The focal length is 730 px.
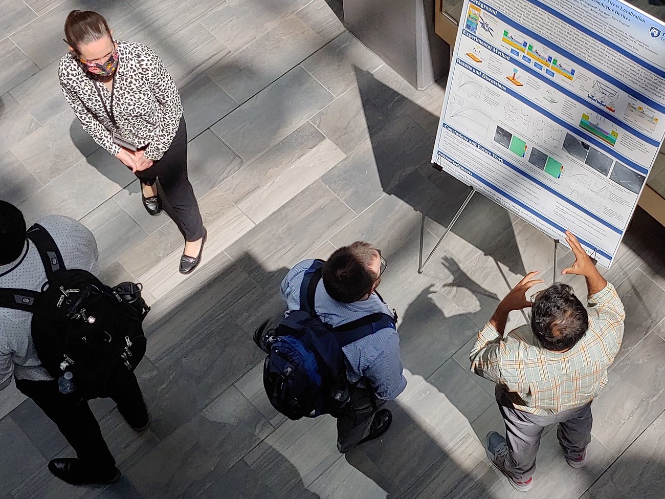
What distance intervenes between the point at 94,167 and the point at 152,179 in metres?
0.75

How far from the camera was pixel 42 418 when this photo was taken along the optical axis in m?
3.33

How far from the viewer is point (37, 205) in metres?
3.88

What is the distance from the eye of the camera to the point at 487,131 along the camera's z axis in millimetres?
2754

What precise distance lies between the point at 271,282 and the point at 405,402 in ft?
2.85

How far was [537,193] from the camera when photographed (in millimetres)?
2783

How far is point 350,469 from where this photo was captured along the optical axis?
10.3 ft

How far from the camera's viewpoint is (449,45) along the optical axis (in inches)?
153

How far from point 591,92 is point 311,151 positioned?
1.87 metres

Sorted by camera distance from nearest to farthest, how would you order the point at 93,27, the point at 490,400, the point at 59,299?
the point at 59,299 → the point at 93,27 → the point at 490,400

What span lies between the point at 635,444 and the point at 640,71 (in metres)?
1.68

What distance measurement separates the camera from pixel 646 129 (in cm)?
227

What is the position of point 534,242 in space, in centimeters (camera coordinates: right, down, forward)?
(98, -3, 356)

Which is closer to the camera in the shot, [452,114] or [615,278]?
[452,114]

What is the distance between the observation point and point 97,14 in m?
2.73

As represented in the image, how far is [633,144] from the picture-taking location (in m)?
2.34

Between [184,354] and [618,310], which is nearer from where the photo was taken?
[618,310]

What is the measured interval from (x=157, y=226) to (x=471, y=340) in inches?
66.5

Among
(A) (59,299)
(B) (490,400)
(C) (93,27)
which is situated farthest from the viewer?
(B) (490,400)

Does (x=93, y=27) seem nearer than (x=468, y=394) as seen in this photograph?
Yes

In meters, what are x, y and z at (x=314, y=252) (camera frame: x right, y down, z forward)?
(-0.09, 0.02, 3.64)

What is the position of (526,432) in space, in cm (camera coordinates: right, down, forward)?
(71, 67, 268)

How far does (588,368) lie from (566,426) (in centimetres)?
56
